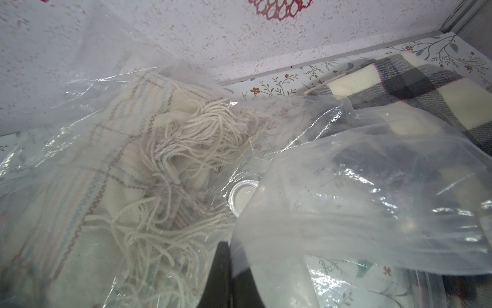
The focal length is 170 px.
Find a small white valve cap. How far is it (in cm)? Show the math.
Location: (242, 197)
Edge pixels: (231, 209), (249, 179)
Size in the image = √((249 - 231)² + (209 - 179)²) = 35 px
True size ≈ 5.2 cm
Distance from the camera = focal length × true size / size in the image = 170 × 5.2 / 35 = 25.3 cm
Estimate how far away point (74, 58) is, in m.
0.288
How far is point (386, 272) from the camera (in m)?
0.216
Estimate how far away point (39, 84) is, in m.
0.304
